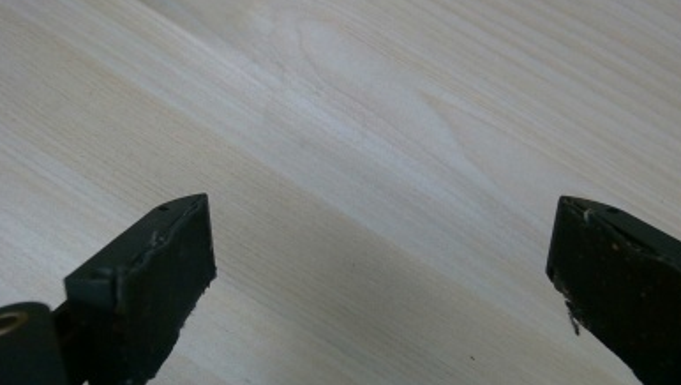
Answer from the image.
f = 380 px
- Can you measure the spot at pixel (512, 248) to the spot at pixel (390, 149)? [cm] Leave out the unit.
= 7.0
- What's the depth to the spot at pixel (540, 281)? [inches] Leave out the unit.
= 6.6
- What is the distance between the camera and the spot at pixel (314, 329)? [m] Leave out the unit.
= 0.154
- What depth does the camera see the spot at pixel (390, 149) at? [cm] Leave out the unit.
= 17.4
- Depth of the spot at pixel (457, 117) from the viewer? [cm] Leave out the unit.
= 18.1
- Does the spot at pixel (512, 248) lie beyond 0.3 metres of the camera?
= No
